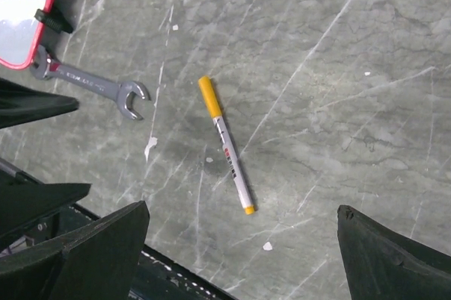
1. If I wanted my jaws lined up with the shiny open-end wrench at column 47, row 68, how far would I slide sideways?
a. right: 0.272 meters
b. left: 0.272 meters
b
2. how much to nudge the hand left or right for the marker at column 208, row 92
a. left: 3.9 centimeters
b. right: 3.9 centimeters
a
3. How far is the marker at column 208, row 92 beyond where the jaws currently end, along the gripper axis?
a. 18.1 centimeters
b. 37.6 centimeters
a
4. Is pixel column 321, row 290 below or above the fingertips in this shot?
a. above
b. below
b
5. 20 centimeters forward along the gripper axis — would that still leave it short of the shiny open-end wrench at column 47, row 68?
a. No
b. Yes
b
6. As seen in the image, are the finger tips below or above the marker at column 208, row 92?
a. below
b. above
a
